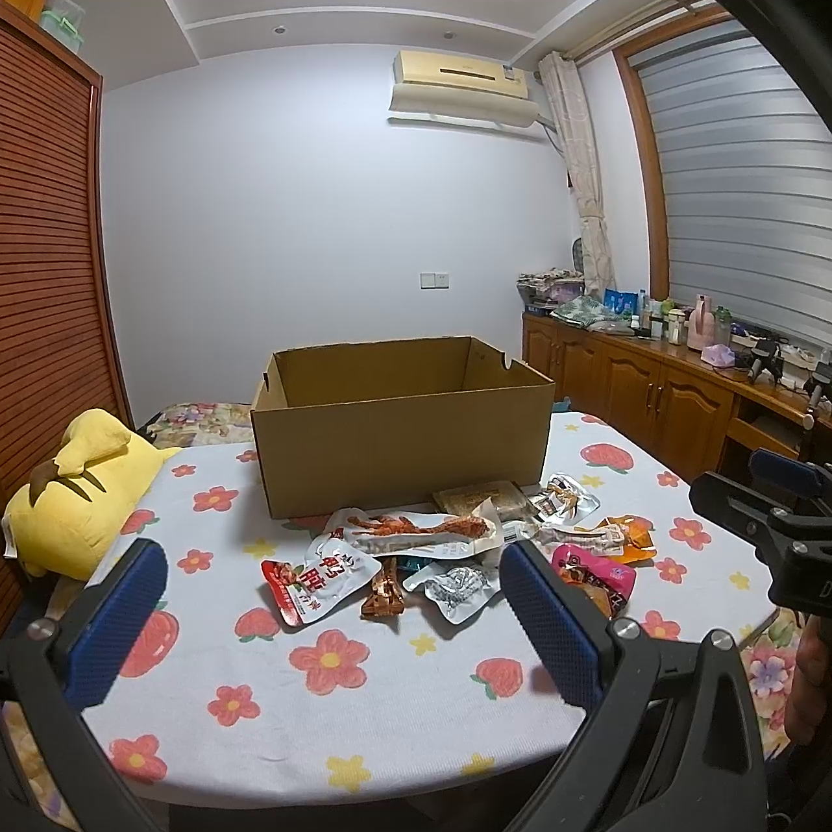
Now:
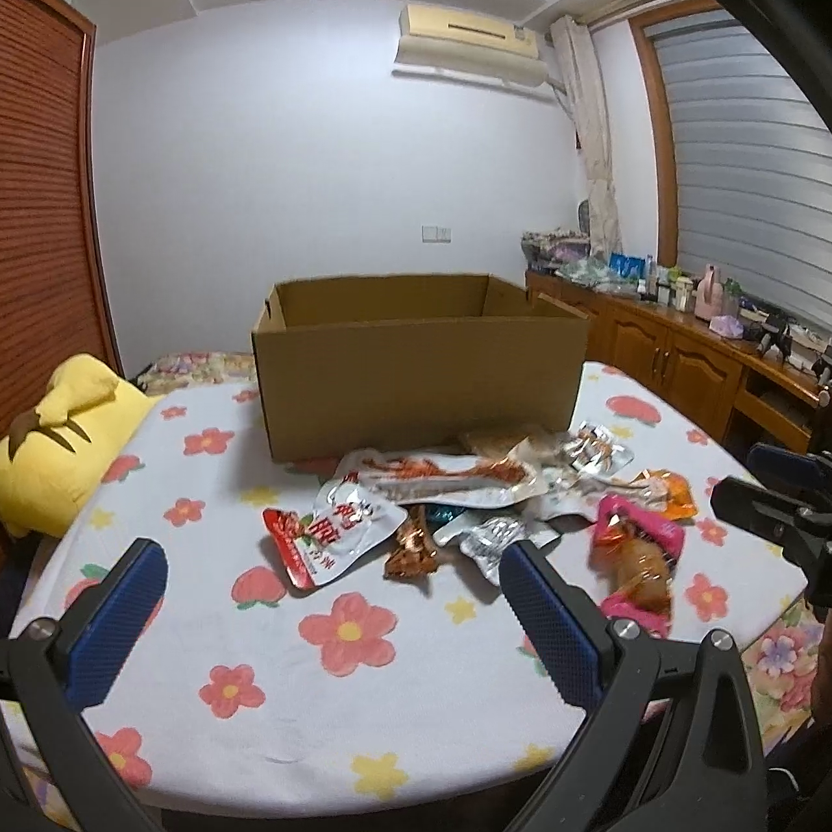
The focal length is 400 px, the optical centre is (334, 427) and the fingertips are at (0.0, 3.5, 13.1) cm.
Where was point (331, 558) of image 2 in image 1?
[317, 602]
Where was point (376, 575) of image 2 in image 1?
[353, 615]
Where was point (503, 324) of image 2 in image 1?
[477, 394]
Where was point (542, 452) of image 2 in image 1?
[508, 506]
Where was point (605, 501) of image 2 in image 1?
[559, 550]
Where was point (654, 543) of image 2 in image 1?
[602, 586]
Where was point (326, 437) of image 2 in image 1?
[318, 496]
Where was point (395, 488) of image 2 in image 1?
[373, 543]
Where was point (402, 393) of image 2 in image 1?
[381, 459]
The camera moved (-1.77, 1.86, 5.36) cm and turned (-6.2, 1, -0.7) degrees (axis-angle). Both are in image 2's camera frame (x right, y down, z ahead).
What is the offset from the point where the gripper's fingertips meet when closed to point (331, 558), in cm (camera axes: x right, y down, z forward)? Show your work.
Match in image 1: (317, 602)
Lens distortion: small
Without the rotation = (317, 602) rotated by (6.2, -1, 0.7) degrees = (309, 552)
Parallax in x = 309 - 331 = -22 px
Pixels from centre = 309 - 334 = -25 px
Depth = (focal length * move right - pixels from centre * move ahead) / parallax = (400 * (-1.77) - (-25) * 5.36) / (-22) = (-708 - (-134)) / (-22) = -574 / (-22) = 26.1 cm
Right of the camera ≈ -0.2 cm
Down from the camera ≈ 8.9 cm
From the fingertips = (right, down, depth) - fingertips = (-0.2, 8.9, 26.1) - (0.0, 3.5, 13.1) = (-0.2, 5.4, 13.0) cm
Would the fingertips close on that exact spot? no
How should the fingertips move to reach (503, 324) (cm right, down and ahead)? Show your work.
Match in image 1: (477, 394)
Lens distortion: too large to triangulate
Depth by eye ≈ 30.0 cm
Right of the camera ≈ 13.9 cm
Down from the camera ≈ -8.5 cm
From the fingertips = (right, down, depth) - fingertips = (13.9, -8.5, 30.0) - (0.0, 3.5, 13.1) = (13.9, -12.0, 16.9) cm
Would the fingertips close on that exact spot? no
